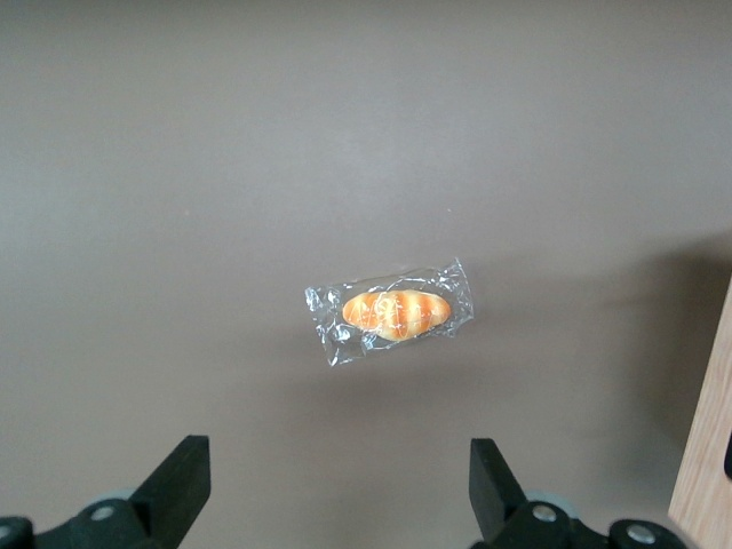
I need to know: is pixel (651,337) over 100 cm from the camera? No
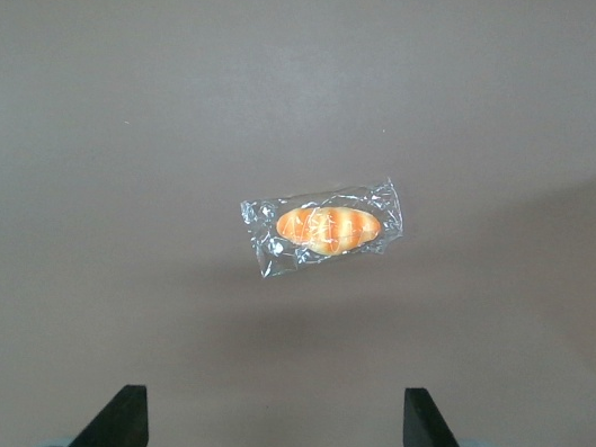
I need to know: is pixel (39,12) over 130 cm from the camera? No
